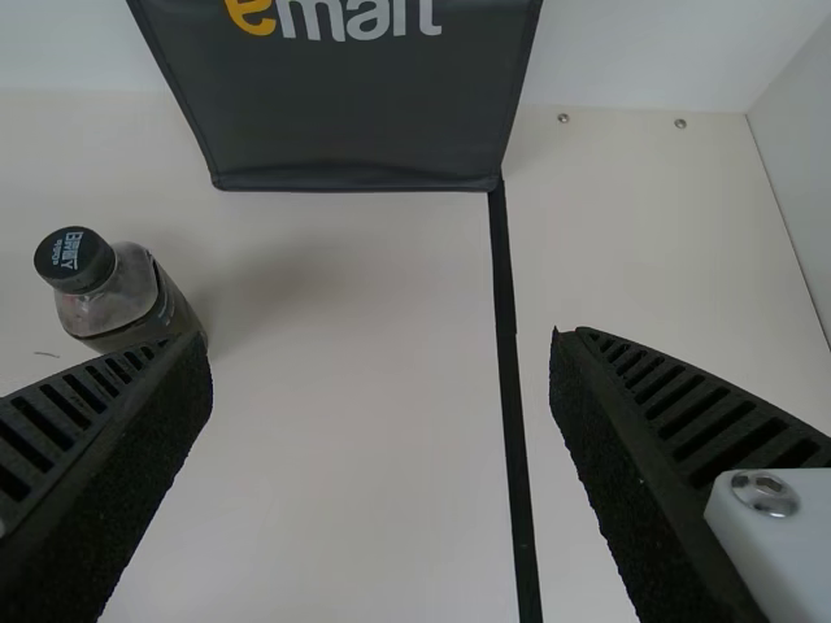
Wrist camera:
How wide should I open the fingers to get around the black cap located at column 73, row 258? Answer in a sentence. My estimate is 4.2 cm.
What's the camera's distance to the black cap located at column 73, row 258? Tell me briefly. Somewhere near 30.1 cm.
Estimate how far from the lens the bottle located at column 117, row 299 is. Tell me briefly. Looks like 32.6 cm.
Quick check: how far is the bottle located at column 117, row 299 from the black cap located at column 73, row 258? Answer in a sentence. It comes to 3.6 cm.
